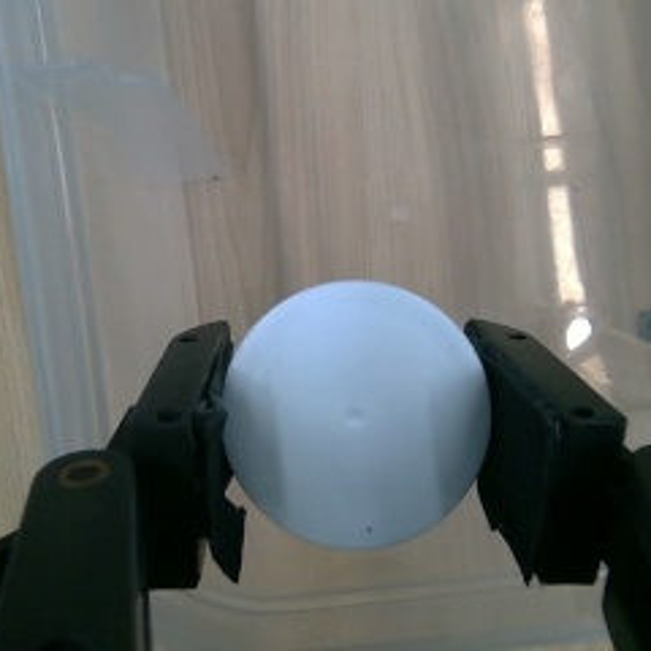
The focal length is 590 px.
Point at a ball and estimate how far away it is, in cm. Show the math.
Position in the image: (348, 429)
Endpoints: (356, 283), (356, 549)
Apparent span = 549 - 283 = 266 px
True span: about 3.9 cm
Depth = focal length * true span / apparent span = 590 * 3.9 / 266 = 8.7 cm
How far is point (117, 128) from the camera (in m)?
0.188
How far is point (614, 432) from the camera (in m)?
0.069
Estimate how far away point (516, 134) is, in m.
0.186
